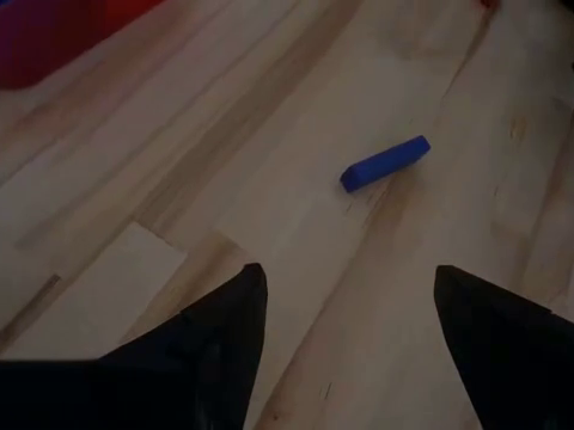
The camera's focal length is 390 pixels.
Input: Need the camera-distance difference: the point at (245,114) minus the point at (218,299). Round it.
Output: 0.22 metres more distance.
Input: What's the distance from my viewpoint to the point at (359,388)? Round it.
Output: Estimated at 0.25 metres.
Input: Which sits further from the lens, the point at (353,126) or the point at (139,264)?
Output: The point at (353,126) is deeper.
Input: Depth to the point at (246,62), please. Round it.
Output: 0.32 metres from the camera.
